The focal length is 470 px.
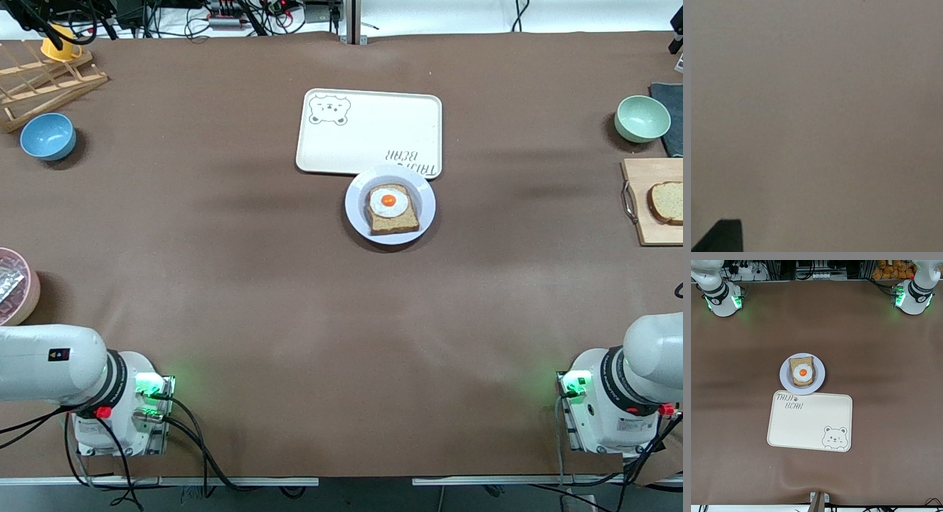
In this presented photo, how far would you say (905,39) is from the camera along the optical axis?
1.818ft

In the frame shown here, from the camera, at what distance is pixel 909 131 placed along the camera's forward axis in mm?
597

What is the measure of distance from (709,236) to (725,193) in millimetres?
537

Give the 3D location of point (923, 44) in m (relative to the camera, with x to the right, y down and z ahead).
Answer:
(0.129, -0.099, 0.553)

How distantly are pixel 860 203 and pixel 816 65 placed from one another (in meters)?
0.200

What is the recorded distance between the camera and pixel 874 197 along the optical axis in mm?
640

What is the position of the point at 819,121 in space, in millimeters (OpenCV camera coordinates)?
(6, -6, 614)

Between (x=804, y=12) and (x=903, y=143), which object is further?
(x=903, y=143)

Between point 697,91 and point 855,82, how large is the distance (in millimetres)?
202

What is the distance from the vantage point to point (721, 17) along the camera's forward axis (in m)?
0.587

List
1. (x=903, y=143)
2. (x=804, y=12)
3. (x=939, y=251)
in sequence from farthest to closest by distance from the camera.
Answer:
(x=939, y=251) > (x=903, y=143) > (x=804, y=12)

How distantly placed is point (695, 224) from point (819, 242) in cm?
17.4

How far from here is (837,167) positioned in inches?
24.94

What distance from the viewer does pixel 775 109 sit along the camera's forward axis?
0.619 m

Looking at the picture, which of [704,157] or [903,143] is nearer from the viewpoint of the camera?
[903,143]

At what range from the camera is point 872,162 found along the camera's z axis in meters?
0.622

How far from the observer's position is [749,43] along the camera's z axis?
593 mm

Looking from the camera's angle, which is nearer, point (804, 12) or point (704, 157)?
point (804, 12)

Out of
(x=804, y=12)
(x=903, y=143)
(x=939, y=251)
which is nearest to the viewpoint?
(x=804, y=12)

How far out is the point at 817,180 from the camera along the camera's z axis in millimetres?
646

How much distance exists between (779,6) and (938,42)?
198mm

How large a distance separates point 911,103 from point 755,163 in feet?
0.731

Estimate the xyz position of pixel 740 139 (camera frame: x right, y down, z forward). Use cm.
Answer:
(-9.6, 1.6, 64.3)
